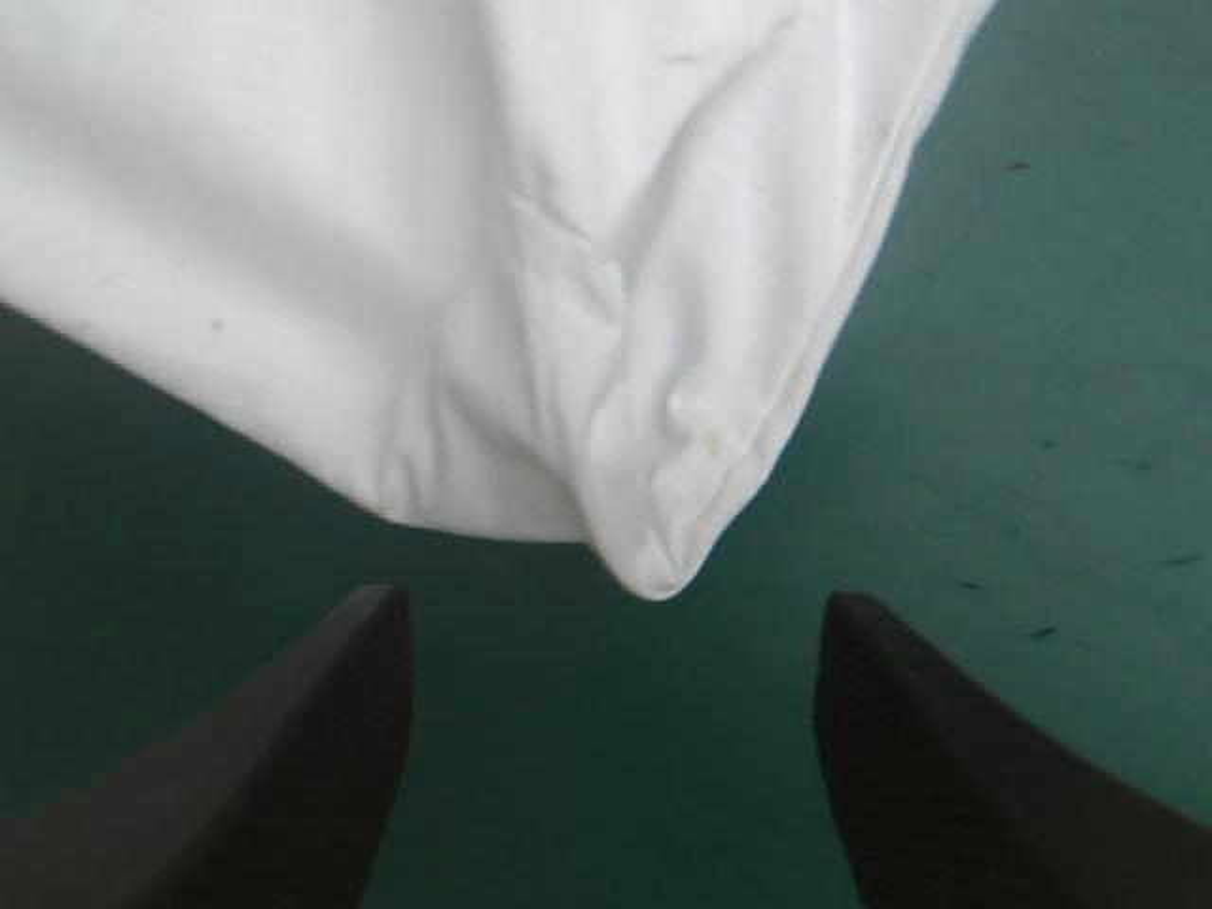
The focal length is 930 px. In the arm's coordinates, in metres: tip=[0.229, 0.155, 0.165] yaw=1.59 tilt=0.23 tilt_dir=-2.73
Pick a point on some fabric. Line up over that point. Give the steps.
Fabric: pixel (305, 241)
Where the gripper would land: (641, 517)
Offset right in the picture ≈ -0.073 m
Offset up in the picture ≈ 0.054 m
Picture right, in the arm's axes = (cos(yaw), sin(yaw)) = (cos(1.59), sin(1.59)) = (-0.019, 1.000)
Picture up, in the arm's axes = (-sin(yaw), cos(yaw)) = (-1.000, -0.019)
Move = offset right * picture right + offset up * picture up = -0.073 * (-0.019, 1.000) + 0.054 * (-1.000, -0.019) = (-0.053, -0.074) m
Goal = tip + move = (0.229, 0.155) + (-0.053, -0.074) = (0.176, 0.081) m
Length of the move = sqrt((-0.053)^2 + (-0.074)^2) = 0.091 m
Lined up before the move (within 0.02 m)? 0.091 >= 0.02, so no
